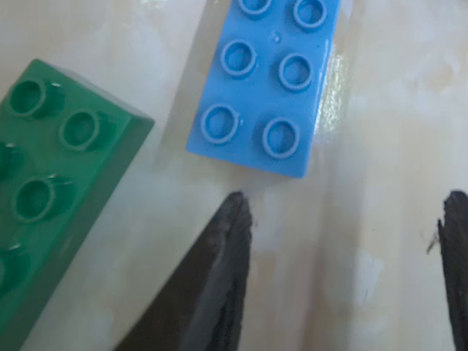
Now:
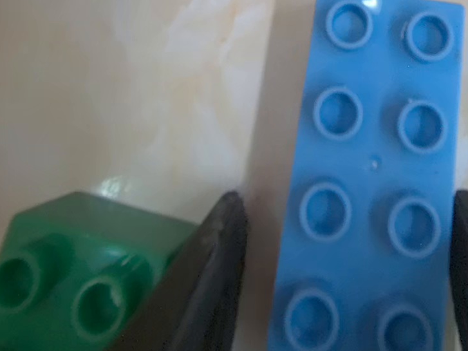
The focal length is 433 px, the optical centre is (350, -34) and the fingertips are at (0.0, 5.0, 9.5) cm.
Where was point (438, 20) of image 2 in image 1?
out of view
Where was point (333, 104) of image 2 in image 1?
out of view
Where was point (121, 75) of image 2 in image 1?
out of view
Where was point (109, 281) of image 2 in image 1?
[90, 112]
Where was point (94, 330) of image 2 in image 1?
[73, 143]
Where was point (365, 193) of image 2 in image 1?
[268, 55]
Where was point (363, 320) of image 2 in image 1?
[255, 126]
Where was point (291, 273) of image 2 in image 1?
[210, 96]
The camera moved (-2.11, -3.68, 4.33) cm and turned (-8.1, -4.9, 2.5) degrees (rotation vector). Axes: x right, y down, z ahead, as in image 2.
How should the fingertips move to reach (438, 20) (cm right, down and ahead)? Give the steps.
Same point in image 1: out of view, so can't triangulate
Estimated depth ≈ 8.9 cm
Right of the camera = (x - centre x) × depth / focal length = (438 - 350) × 8.9 / 433 = 1.8 cm
Down from the camera = (y - centre y) × depth / focal length = (20 - (-34)) × 8.9 / 433 = 1.1 cm
Offset = (right, down, depth) - fingertips = (1.8, 1.1, 8.9) - (0.0, 5.0, 9.5) = (1.8, -3.9, -0.6) cm
Between the fingers? no
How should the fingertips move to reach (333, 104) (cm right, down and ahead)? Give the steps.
Same point in image 1: out of view, so can't triangulate
Estimated depth ≈ 8.7 cm
Right of the camera ≈ -0.3 cm
Down from the camera ≈ 2.6 cm
Offset = (right, down, depth) - fingertips = (-0.3, 2.6, 8.7) - (0.0, 5.0, 9.5) = (-0.3, -2.4, -0.8) cm
Between the fingers? no
